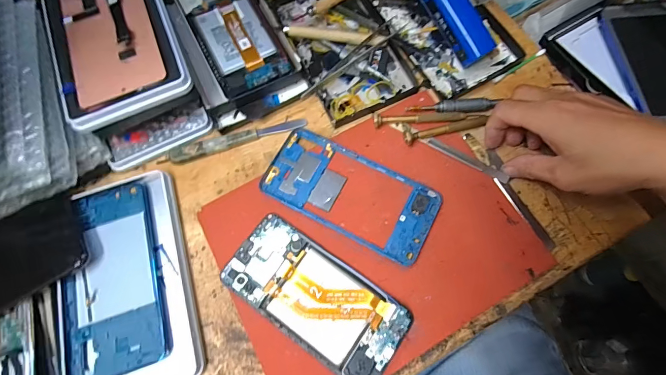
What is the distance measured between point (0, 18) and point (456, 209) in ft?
1.384

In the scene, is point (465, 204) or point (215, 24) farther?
point (215, 24)

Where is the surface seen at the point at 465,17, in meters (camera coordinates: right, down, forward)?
(0.130, -0.167, 0.345)

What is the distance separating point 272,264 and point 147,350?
0.386ft

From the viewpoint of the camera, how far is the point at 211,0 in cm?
38.8

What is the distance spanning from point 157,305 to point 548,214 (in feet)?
1.146

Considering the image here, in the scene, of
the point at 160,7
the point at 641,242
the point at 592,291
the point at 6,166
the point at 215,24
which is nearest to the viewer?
the point at 6,166

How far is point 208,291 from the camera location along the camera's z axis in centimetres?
33.2

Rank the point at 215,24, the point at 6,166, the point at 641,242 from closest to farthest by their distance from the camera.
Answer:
the point at 6,166
the point at 215,24
the point at 641,242

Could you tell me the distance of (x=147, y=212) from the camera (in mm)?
352

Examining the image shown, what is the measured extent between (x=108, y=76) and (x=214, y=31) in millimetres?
109

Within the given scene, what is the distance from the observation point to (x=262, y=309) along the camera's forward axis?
0.315 meters

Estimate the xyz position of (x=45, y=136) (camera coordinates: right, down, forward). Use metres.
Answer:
(-0.232, -0.042, 0.318)

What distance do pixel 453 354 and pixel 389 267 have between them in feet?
0.710

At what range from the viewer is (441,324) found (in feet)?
1.000

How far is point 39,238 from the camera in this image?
37.5 centimetres

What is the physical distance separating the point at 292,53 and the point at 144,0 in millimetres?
140

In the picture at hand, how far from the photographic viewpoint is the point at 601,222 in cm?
31.7

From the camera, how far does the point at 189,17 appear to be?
0.386 metres

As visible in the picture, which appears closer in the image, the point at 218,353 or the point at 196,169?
the point at 218,353

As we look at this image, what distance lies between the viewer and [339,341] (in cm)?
29.9

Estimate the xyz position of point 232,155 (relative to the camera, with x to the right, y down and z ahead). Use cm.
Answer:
(-9.6, -3.2, 36.9)

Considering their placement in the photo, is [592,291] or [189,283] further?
[592,291]
